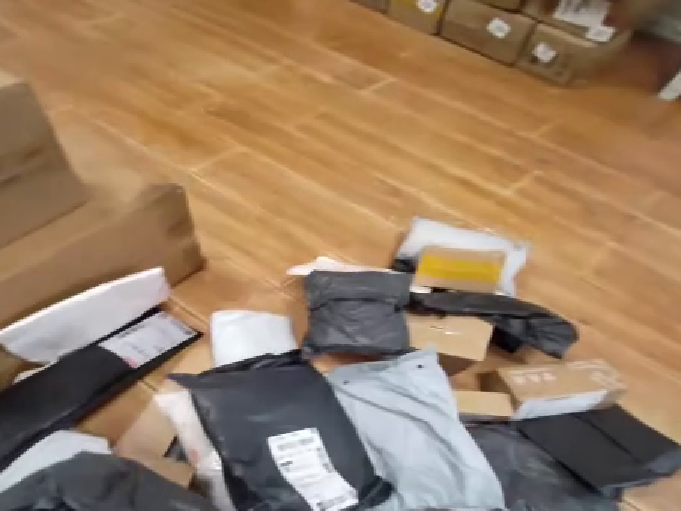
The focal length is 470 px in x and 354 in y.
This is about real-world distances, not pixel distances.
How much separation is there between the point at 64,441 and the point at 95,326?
20.8 centimetres

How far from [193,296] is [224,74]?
2.943 feet

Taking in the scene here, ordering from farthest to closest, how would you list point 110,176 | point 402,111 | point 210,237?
point 402,111, point 210,237, point 110,176

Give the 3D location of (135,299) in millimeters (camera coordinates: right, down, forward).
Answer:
(-288, 81, 646)

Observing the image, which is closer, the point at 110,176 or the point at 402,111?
the point at 110,176

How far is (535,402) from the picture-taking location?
646mm

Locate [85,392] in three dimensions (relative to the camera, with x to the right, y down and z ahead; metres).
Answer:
(-0.341, 0.240, 0.587)

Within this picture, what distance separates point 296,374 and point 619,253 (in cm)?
83.7

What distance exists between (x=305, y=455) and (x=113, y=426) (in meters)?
0.312

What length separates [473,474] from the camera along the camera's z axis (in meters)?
0.538

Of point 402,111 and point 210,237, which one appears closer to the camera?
point 210,237

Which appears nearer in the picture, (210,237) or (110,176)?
(110,176)

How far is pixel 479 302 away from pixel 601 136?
1.006 metres

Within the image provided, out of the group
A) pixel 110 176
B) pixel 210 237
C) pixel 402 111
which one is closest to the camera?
pixel 110 176

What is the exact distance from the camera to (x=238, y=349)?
688 millimetres

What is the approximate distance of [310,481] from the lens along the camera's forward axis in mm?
496

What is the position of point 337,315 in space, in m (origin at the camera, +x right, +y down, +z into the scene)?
(-0.005, 0.104, 0.606)

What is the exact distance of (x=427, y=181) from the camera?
111.3cm

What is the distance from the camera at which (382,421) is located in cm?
61.8

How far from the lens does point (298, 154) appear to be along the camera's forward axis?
1.117 metres

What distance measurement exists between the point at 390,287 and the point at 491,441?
32.2cm

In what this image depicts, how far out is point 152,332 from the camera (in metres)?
0.701

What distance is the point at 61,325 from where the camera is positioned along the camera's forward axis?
23.06 inches
